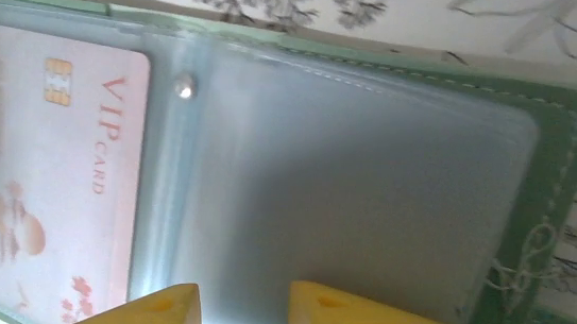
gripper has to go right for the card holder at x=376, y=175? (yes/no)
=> yes
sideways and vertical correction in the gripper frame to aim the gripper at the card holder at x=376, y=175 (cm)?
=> It's 2.7 centimetres right and 2.9 centimetres up.
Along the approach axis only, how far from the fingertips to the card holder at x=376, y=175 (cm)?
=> About 0.5 centimetres, forward only.
